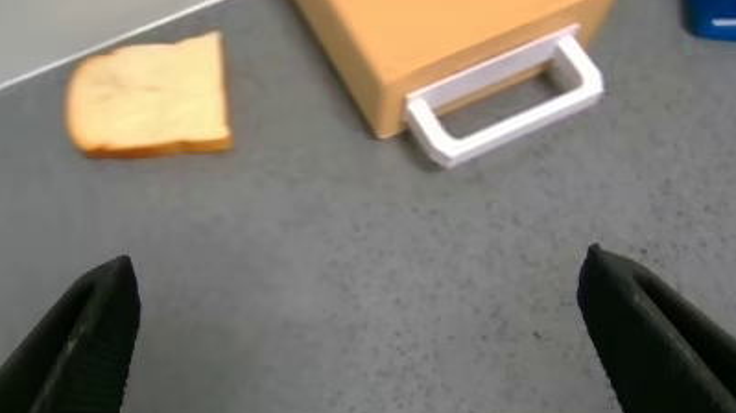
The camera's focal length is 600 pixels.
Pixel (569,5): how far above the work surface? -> 7.9 cm
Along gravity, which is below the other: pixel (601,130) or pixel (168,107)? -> Pixel (601,130)
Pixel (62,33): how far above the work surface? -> 2.5 cm
